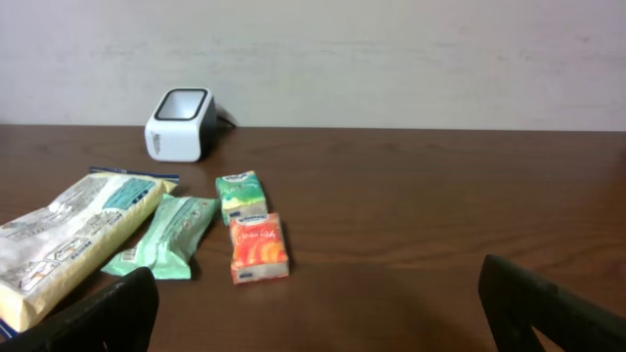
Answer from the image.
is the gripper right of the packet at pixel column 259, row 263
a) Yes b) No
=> a
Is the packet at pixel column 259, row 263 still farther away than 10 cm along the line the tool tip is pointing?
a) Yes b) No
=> a
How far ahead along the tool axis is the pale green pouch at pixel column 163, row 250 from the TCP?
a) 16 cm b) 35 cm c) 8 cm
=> a
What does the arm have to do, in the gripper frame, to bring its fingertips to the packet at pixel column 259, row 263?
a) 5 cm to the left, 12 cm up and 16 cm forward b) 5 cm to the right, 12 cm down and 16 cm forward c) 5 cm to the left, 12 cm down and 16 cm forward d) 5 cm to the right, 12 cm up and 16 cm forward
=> c
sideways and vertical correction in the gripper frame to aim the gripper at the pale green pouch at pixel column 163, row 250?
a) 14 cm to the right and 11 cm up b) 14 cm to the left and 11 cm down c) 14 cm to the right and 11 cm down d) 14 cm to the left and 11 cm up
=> b
